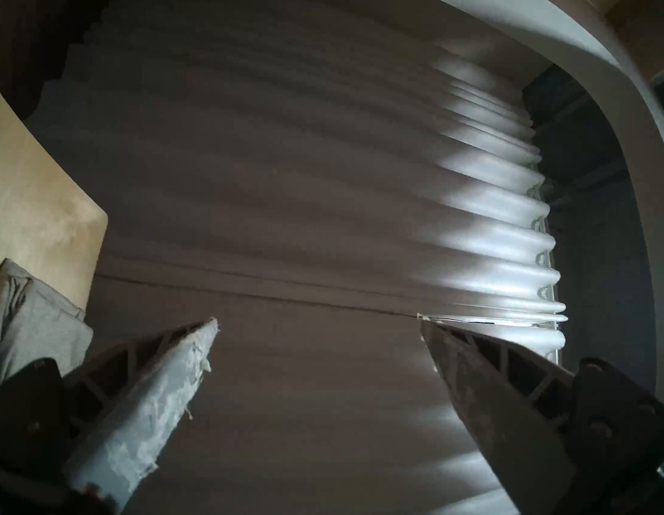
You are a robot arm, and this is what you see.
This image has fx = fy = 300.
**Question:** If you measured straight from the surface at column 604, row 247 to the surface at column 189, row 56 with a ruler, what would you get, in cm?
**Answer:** ~414.0 centimeters

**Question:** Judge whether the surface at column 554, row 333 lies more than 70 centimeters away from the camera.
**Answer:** Yes

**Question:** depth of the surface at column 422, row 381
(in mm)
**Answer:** ~1245 millimeters

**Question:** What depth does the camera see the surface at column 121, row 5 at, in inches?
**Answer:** ~46.1 inches

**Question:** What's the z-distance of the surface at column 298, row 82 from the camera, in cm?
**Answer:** ~134.5 centimeters

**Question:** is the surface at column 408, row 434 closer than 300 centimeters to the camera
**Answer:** Yes

